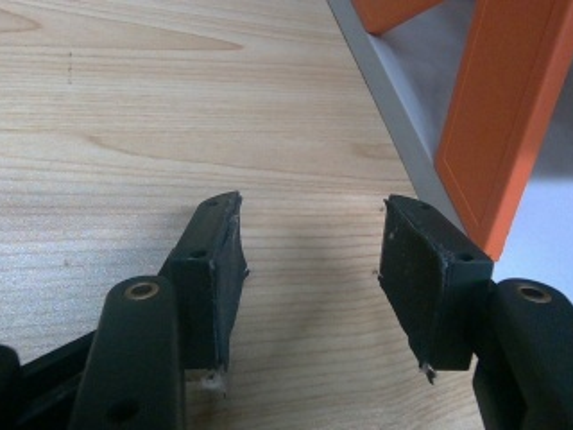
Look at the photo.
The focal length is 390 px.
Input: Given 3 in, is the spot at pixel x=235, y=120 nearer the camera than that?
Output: nope
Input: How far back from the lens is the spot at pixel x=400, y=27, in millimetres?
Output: 186
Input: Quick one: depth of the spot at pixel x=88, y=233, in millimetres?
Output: 102
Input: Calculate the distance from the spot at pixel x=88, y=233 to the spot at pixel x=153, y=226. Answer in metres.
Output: 0.017
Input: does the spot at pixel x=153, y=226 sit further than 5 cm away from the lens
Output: yep
